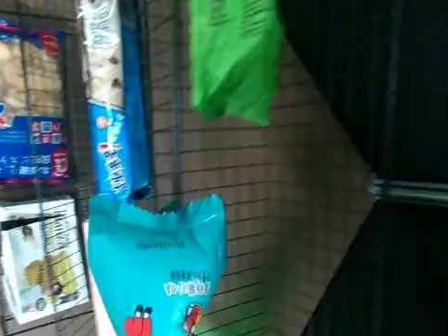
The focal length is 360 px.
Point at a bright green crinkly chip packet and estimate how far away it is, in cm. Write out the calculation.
Position in the image: (236, 30)
Opposite edges: (190, 57), (277, 57)
Apparent span = 277 − 190 = 87 px
Physical span ≈ 4.9 cm
Distance = focal length × physical span ÷ apparent span = 360 × 4.9 ÷ 87 = 20.3 cm
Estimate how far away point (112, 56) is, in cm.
33.4
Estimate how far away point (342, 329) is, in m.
0.806
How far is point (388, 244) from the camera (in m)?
0.833
